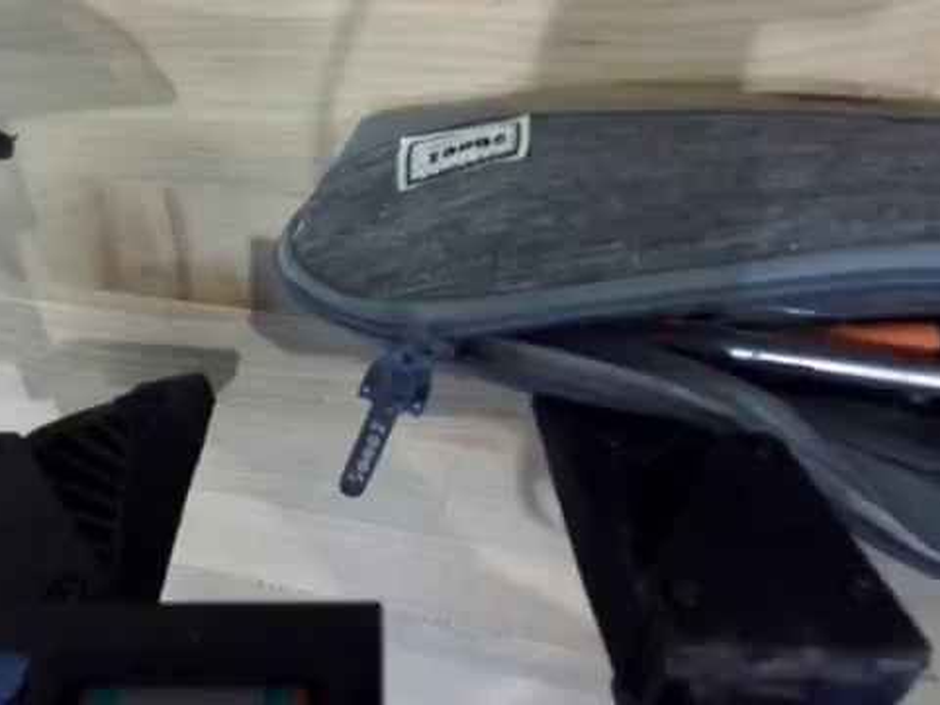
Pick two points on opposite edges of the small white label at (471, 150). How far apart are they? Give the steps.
True size ≈ 3.6 cm
Edge pixels: (398, 165), (529, 139)
Size in the image = √((529 − 398)² + (165 − 139)²) = 134 px
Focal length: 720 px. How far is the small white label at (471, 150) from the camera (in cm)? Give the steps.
Distance = focal length × true size / size in the image = 720 × 3.6 / 134 = 19.3 cm
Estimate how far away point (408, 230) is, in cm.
18.2
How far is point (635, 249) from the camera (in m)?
0.153
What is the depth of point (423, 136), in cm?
20.6
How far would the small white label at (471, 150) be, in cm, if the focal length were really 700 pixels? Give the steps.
Distance = focal length × true size / size in the image = 700 × 3.6 / 134 = 18.8 cm
